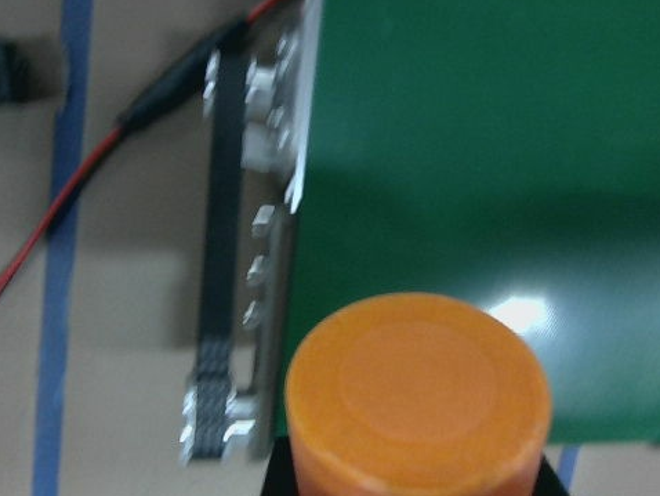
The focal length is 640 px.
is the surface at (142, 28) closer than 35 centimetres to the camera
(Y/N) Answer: Y
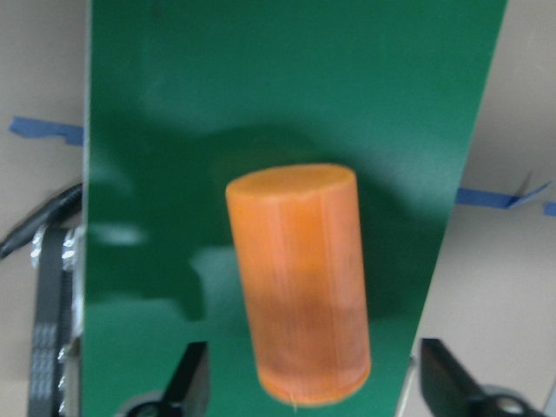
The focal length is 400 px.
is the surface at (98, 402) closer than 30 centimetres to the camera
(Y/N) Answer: Y
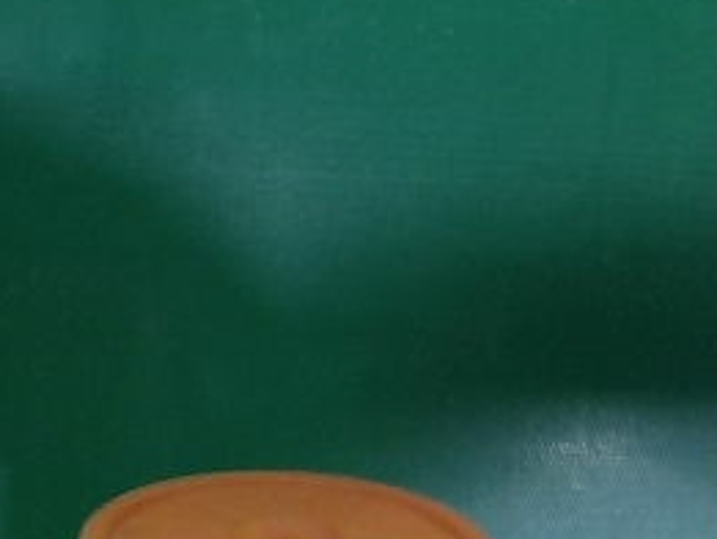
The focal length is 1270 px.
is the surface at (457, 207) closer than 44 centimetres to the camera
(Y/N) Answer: Y
